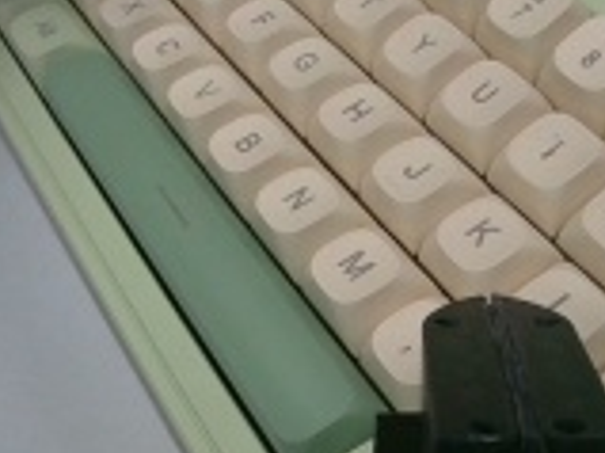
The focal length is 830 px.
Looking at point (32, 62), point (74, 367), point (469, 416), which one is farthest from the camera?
point (32, 62)

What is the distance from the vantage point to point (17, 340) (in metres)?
0.186

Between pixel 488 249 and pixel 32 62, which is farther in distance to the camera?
pixel 32 62

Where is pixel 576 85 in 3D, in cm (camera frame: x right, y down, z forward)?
(4.7, -2.4, 14.1)

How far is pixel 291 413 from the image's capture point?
0.125m

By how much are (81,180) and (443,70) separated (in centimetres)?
7.6

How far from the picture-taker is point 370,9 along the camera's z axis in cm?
17.2

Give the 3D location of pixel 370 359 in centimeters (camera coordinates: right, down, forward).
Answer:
(1.1, 2.0, 12.6)

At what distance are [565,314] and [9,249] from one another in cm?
13.7

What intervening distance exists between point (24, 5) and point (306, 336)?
0.414ft

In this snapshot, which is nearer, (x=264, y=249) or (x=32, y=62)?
(x=264, y=249)

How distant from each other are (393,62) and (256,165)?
33mm

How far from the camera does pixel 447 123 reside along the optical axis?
0.150 meters

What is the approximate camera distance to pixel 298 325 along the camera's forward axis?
0.135 meters

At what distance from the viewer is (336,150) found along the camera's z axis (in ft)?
0.506

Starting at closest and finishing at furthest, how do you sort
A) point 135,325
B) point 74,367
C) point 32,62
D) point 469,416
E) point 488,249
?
point 469,416 < point 488,249 < point 135,325 < point 74,367 < point 32,62

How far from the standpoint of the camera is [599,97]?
0.138 m

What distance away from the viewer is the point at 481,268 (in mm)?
127

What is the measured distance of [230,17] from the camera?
18.5 centimetres

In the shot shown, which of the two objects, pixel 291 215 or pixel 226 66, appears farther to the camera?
pixel 226 66

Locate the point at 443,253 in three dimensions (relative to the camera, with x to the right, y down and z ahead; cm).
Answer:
(2.3, 0.4, 13.2)

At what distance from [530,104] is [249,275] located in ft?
0.188

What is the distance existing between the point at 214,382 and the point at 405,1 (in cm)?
8.5
